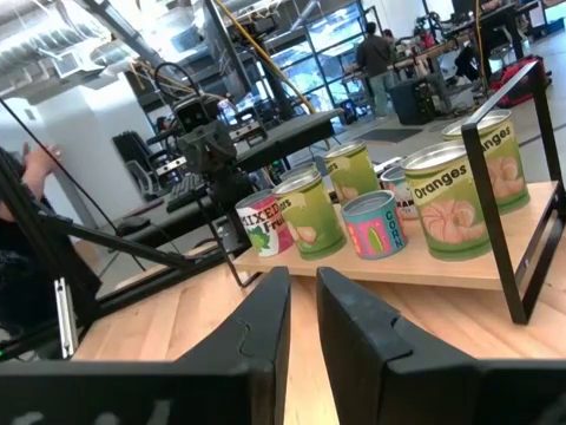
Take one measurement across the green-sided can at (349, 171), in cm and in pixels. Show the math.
Actual size ≈ 6.2 cm
Edges: (331, 178), (372, 164)
Size in pixels = sqrt((372 - 331)^2 + (178 - 164)^2) = 43 px
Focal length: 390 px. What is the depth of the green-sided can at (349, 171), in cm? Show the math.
Distance = focal length * actual size / size in pixels = 390 * 6.2 / 43 = 56.2 cm
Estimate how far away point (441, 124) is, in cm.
440.9
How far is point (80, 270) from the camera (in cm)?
75.3
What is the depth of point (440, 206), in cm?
35.9
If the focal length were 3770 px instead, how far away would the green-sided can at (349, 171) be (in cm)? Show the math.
Distance = focal length * actual size / size in pixels = 3770 * 6.2 / 43 = 543.6 cm
